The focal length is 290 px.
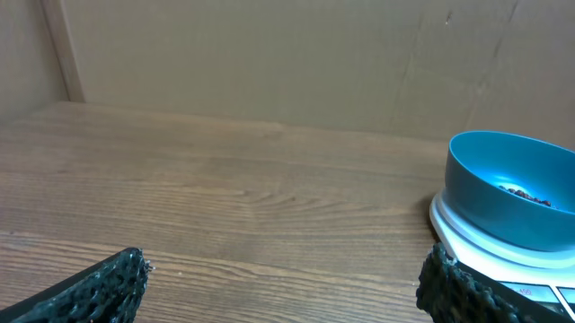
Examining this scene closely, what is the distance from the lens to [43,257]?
0.951ft

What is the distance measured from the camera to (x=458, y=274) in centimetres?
8.0

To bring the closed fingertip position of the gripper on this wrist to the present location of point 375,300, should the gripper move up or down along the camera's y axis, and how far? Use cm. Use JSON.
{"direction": "down", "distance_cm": 9.7}

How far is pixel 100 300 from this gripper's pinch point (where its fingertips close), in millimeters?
52

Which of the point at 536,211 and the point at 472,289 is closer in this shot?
the point at 472,289

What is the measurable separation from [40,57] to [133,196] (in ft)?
1.450

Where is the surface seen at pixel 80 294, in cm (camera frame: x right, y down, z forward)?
(-4.9, 3.1, 6.8)

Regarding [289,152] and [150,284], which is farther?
[289,152]

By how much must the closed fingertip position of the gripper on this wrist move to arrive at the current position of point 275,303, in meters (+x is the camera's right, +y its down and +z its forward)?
(-0.011, 0.096, 0.170)

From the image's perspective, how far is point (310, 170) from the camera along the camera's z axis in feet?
1.525

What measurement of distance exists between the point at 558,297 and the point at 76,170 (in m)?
0.591

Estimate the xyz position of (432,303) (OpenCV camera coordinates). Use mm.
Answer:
(46, 46, 93)

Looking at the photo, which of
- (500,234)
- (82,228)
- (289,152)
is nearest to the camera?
(500,234)

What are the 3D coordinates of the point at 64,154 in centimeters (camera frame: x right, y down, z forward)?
(-35.5, -1.2, 45.7)

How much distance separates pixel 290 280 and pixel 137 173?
28.1 centimetres

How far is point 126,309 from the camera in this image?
0.282 ft

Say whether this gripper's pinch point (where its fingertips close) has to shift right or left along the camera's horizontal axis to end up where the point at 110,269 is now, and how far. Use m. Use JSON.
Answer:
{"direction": "left", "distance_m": 0.047}

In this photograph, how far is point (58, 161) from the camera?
1.446ft

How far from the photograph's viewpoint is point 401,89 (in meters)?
0.566

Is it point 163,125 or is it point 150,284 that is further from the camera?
point 163,125

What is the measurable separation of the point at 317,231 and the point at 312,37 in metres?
0.363

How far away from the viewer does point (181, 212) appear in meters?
0.361

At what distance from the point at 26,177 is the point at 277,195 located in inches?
13.72

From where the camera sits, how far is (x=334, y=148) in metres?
0.539

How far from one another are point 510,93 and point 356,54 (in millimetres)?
306

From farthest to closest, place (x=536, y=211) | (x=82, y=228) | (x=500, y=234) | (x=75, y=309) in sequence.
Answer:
1. (x=82, y=228)
2. (x=500, y=234)
3. (x=536, y=211)
4. (x=75, y=309)

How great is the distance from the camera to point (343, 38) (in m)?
0.530
